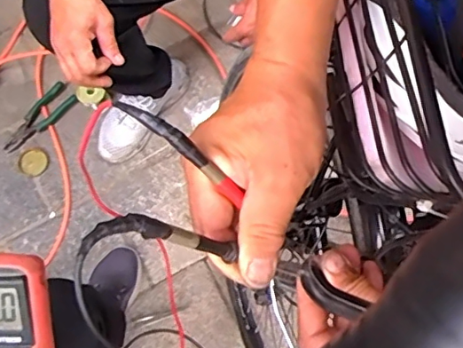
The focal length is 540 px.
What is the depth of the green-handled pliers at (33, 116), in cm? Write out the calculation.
Edge pixels: (3, 149), (67, 84)
True size across the view ≈ 21.1 cm
Apparent size = sqrt((67 - 3)^2 + (149 - 84)^2) = 91 px
Depth = focal length * true size / apparent size = 540 * 21.1 / 91 = 125.2 cm
